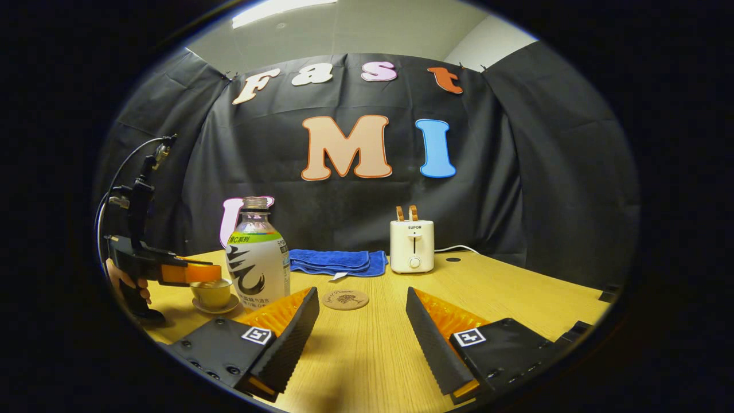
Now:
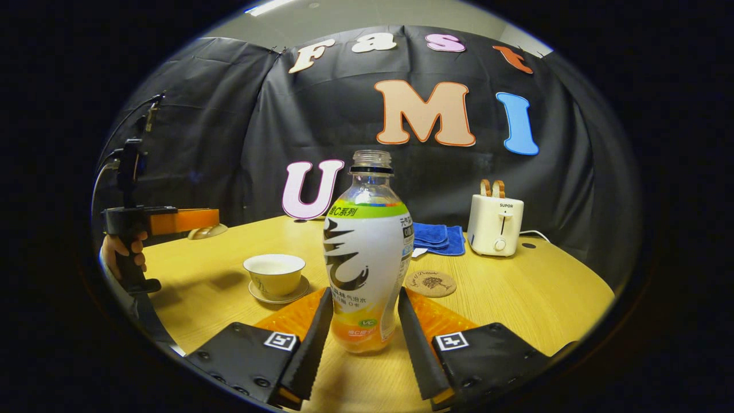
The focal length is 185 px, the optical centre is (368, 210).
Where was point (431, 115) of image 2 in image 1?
[351, 149]
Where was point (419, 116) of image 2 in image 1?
[340, 152]
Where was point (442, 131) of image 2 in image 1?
[361, 164]
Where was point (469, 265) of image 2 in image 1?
[386, 283]
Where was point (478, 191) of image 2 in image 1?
[395, 217]
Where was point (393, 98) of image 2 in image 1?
[318, 135]
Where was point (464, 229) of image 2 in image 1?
[387, 253]
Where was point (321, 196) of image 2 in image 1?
hidden
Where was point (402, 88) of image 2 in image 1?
[326, 124]
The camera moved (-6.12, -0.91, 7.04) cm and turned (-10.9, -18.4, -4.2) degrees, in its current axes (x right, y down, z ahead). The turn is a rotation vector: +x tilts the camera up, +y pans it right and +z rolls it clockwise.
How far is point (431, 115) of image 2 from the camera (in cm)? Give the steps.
Match in image 1: (351, 149)
Lens distortion: too large to triangulate
Depth by eye: about 61.4 cm
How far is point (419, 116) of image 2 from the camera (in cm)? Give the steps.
Match in image 1: (340, 152)
Lens distortion: too large to triangulate
Depth by eye: about 62.8 cm
